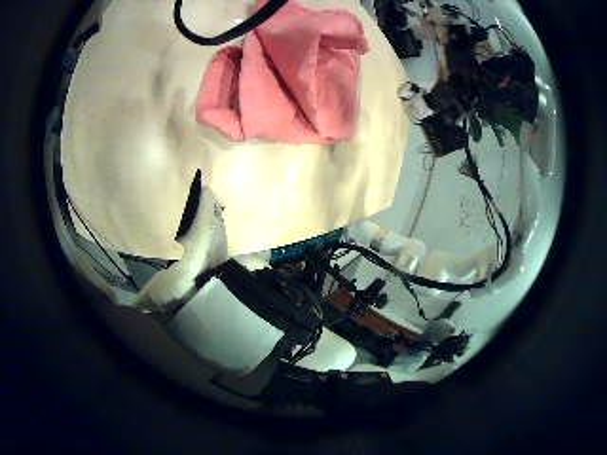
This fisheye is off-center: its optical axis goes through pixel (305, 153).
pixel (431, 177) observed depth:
90 cm
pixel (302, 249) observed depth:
42 cm
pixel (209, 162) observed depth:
18 cm
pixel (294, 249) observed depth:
39 cm
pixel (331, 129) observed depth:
25 cm
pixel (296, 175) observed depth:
29 cm
